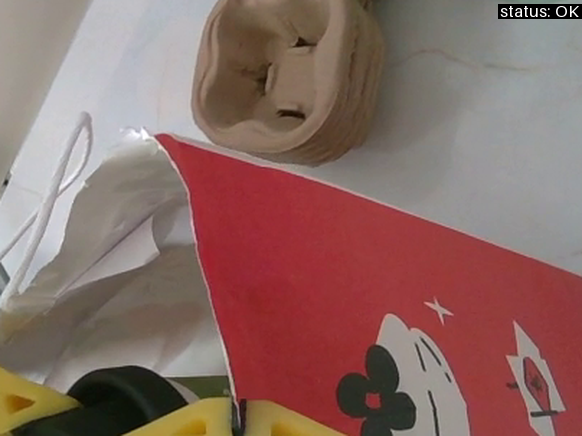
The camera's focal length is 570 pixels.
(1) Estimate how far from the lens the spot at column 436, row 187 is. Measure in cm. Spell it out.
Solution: Thirty-six centimetres
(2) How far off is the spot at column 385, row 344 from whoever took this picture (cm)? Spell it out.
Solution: Thirteen centimetres
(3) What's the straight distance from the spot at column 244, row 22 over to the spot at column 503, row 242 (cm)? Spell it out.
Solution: Twenty-one centimetres
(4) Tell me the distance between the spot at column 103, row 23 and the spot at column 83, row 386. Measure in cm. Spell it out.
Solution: Fifty-five centimetres
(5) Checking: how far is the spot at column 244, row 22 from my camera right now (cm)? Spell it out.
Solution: Thirty-six centimetres
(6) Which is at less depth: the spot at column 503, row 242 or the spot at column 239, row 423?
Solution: The spot at column 239, row 423
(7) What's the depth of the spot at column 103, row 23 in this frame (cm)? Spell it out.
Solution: Sixty centimetres
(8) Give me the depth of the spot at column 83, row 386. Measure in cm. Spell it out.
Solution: Thirteen centimetres
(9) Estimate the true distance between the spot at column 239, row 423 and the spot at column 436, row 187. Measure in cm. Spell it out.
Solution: Thirty centimetres
